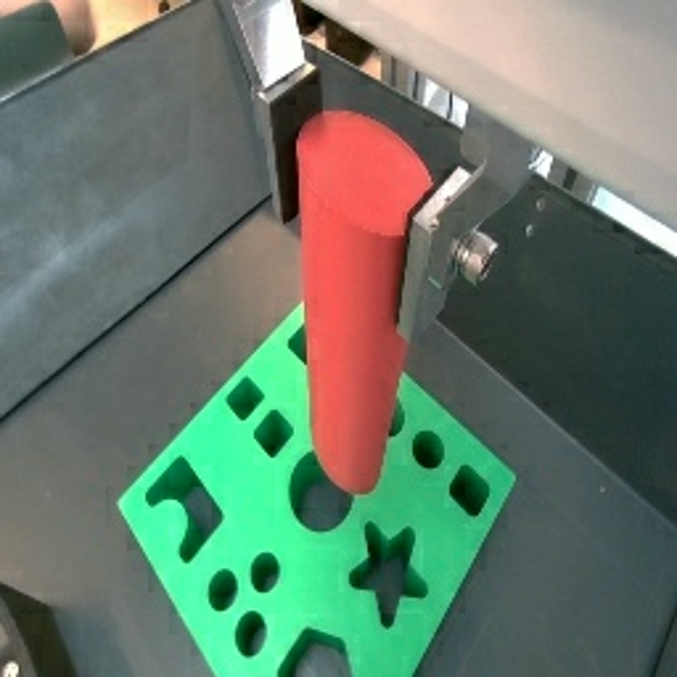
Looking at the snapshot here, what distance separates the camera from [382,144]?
0.444ft

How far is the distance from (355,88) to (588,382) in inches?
12.55

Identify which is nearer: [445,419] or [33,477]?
[445,419]

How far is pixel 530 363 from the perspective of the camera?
399mm

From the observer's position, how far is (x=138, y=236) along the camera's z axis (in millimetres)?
496

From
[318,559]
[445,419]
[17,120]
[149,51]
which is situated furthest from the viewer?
[149,51]

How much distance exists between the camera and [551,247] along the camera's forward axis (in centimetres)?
35.2

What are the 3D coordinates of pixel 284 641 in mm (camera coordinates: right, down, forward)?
(-32, 156, 281)

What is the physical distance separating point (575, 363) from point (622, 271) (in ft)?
0.252

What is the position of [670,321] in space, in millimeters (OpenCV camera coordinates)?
(253, -10, 304)

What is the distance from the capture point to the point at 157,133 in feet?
1.667

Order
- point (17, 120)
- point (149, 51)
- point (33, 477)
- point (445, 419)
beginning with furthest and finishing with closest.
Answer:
point (149, 51) → point (17, 120) → point (33, 477) → point (445, 419)

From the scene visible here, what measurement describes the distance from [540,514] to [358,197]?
33.1 centimetres

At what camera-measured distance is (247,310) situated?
48.4cm

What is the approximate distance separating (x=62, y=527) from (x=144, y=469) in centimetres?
7.7

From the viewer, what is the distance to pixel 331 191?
122 millimetres

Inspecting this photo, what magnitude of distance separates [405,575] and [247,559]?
120 mm

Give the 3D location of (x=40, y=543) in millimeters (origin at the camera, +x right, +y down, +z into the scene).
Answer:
(-260, 138, 367)

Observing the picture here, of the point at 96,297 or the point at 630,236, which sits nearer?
the point at 630,236

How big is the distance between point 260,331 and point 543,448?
0.998 feet

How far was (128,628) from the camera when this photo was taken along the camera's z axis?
0.333 meters

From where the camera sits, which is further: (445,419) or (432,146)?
(432,146)

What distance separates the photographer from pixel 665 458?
33.8 centimetres
